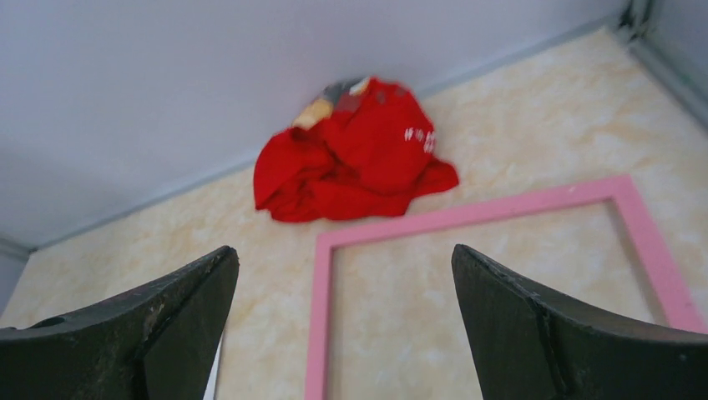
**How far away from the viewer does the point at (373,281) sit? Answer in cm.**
41.1 cm

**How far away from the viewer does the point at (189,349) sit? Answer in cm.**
10.3 cm

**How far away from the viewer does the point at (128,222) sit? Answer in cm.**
67.0 cm

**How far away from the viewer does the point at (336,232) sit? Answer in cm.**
45.4 cm

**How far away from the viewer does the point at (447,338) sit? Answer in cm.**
34.8 cm

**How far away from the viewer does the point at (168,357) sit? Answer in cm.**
9.2 cm

